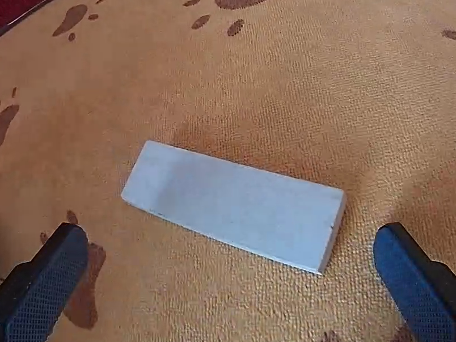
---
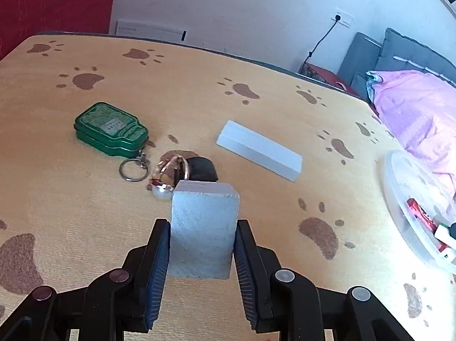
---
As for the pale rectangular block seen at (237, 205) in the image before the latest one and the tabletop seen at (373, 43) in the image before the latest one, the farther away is the tabletop.
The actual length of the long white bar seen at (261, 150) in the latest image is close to 0.091 m.
